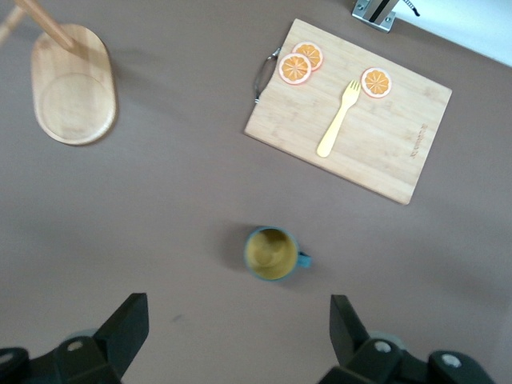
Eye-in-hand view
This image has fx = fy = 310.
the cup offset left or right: right: 4 centimetres
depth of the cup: 55 centimetres
